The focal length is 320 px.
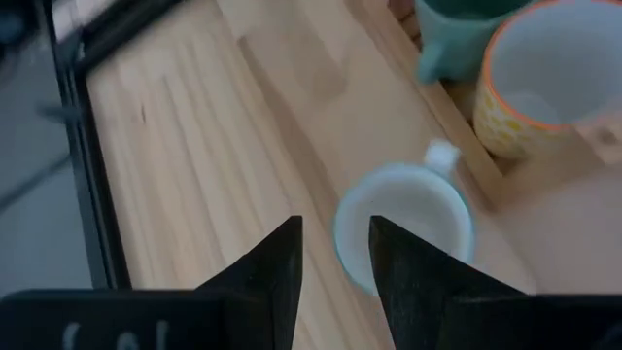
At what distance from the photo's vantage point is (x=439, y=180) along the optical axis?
0.19m

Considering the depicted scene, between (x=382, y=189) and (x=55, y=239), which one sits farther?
(x=55, y=239)

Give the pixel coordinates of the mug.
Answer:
[403, 224]

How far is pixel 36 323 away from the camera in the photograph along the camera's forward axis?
1.35 inches

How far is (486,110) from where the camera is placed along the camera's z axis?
0.21m

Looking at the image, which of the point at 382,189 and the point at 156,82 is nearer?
the point at 382,189

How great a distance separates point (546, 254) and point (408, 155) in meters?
0.14

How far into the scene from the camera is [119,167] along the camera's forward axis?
1.434 feet

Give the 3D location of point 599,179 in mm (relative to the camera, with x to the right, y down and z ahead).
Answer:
(233, 1, 254)

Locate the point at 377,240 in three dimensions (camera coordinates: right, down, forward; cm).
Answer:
(2.0, 1.9, 9.7)

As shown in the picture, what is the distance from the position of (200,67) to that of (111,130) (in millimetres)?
168

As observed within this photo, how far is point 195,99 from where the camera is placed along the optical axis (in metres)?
0.42

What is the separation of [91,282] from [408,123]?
0.44 meters

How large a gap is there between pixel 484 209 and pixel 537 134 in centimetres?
10.5

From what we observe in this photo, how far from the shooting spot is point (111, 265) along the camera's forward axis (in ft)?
1.24

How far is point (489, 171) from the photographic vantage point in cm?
27.0

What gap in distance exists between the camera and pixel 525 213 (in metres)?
0.27
